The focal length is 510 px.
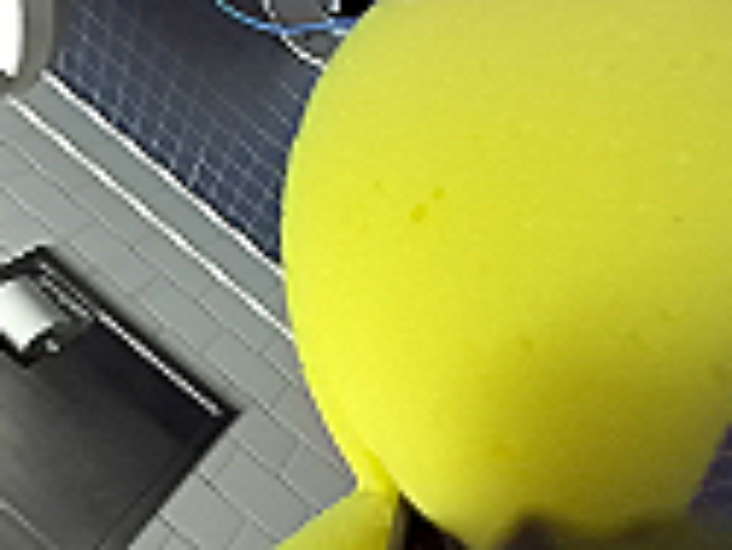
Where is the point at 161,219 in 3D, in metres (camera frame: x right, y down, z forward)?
(-0.406, -0.110, 1.020)

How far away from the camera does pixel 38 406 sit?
77.7cm

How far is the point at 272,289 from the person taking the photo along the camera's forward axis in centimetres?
102.9

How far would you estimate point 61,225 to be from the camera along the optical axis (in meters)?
0.940

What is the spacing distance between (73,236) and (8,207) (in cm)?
11.8

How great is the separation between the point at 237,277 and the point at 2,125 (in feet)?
1.759

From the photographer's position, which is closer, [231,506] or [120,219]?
[231,506]

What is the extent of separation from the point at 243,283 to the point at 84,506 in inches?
17.75

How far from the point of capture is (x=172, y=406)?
33.46 inches

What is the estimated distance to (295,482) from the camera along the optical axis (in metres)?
0.859

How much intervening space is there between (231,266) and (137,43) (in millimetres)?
438

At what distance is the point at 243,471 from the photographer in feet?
2.748

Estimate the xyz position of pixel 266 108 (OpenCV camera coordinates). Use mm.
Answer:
(-169, -284, 874)

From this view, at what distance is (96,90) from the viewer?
104.9 centimetres

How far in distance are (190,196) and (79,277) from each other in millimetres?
279

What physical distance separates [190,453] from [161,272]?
13.47 inches

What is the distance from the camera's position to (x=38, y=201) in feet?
3.105

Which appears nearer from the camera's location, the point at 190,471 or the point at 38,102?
the point at 190,471

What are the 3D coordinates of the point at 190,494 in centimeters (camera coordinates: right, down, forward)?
(-27.2, 34.1, 79.2)

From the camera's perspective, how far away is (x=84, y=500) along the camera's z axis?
738 millimetres
